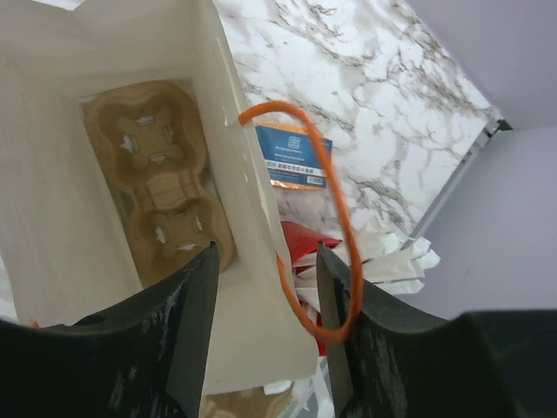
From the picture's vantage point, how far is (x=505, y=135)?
1.839ft

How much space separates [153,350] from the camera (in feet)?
0.237

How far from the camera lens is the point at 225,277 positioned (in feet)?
1.280

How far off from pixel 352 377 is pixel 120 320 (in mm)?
54

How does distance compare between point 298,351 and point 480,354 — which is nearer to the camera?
point 480,354

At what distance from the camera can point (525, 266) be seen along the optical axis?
1.300ft

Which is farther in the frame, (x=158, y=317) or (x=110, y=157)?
(x=110, y=157)

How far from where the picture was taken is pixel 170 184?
35.6 centimetres

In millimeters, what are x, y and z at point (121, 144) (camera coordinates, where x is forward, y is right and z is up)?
(356, -167, 70)

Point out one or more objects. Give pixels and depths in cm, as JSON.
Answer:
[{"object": "cardboard cup carrier", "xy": [160, 174], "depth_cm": 35.6}]

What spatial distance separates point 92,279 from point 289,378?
150mm

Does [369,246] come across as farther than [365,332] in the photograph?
Yes

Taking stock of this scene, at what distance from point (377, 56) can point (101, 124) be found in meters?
0.361

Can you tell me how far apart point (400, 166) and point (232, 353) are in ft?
1.280

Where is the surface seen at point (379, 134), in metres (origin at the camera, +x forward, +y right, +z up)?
(0.480, 0.138, 0.107)

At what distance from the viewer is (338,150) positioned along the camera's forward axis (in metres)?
0.466

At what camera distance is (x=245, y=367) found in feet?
0.602

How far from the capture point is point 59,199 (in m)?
0.217
